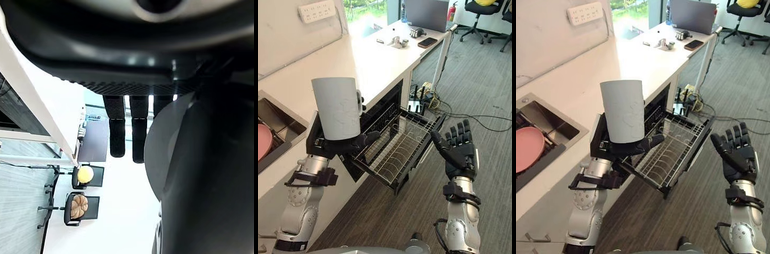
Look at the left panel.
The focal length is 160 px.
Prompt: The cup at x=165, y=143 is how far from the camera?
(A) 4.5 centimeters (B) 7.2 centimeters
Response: (B) 7.2 centimeters

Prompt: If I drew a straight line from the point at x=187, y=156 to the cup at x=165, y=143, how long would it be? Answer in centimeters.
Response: 2.1 centimeters

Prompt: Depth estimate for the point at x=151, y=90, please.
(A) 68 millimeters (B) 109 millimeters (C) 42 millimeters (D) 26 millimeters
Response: (A) 68 millimeters

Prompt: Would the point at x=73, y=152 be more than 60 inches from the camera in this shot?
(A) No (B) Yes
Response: (A) No

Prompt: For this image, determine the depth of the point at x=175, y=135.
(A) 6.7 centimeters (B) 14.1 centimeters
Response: (A) 6.7 centimeters

